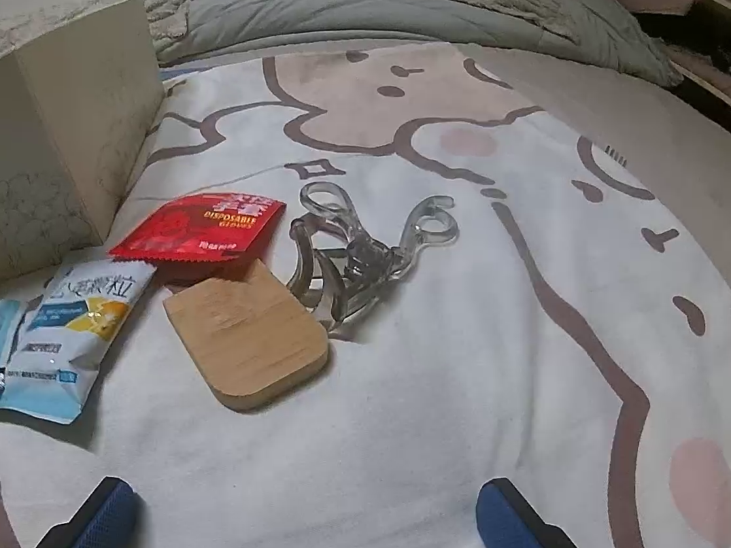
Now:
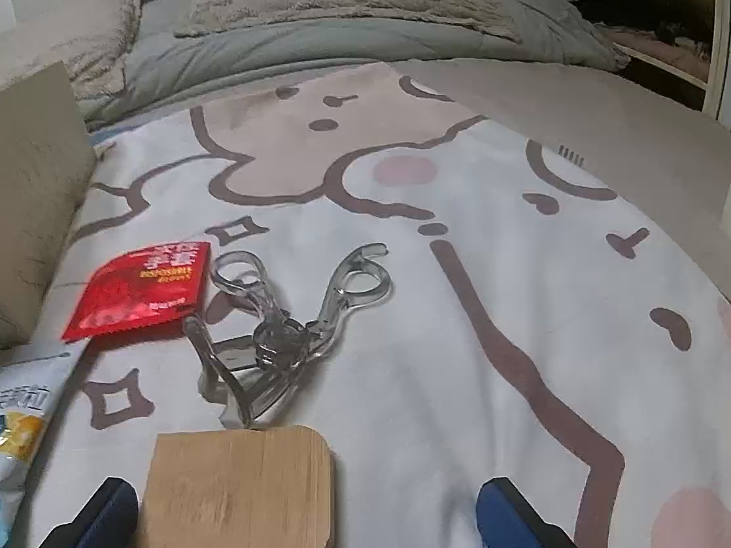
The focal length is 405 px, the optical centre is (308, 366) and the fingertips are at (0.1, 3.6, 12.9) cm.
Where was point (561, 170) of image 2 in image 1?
[607, 166]
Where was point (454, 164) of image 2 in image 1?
[512, 144]
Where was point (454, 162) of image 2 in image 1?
[512, 142]
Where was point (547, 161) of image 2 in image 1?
[596, 157]
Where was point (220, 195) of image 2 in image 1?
[296, 138]
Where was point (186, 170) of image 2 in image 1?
[259, 112]
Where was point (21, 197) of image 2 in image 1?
[105, 111]
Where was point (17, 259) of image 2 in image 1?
[100, 166]
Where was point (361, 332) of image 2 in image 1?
[432, 265]
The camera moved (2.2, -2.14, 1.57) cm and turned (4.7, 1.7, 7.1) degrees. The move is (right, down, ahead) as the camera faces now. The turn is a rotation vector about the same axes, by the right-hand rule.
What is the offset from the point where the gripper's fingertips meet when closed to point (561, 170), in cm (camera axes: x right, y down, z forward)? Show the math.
Same point in image 1: (607, 166)
Lens distortion: too large to triangulate
Depth ≈ 19.3 cm
Right of the camera ≈ 15.7 cm
Down from the camera ≈ -12.2 cm
From the fingertips = (right, down, depth) − fingertips = (15.7, -12.2, 19.3) − (0.1, 3.6, 12.9) = (15.6, -15.8, 6.4) cm
Between the fingers? no
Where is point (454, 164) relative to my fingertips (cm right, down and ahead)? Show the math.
Same point in image 1: (512, 144)
Lens distortion: too large to triangulate
Depth ≈ 21.7 cm
Right of the camera ≈ 9.0 cm
Down from the camera ≈ -12.5 cm
From the fingertips = (right, down, depth) − fingertips = (9.0, -12.5, 21.7) − (0.1, 3.6, 12.9) = (8.9, -16.1, 8.8) cm
Between the fingers? no
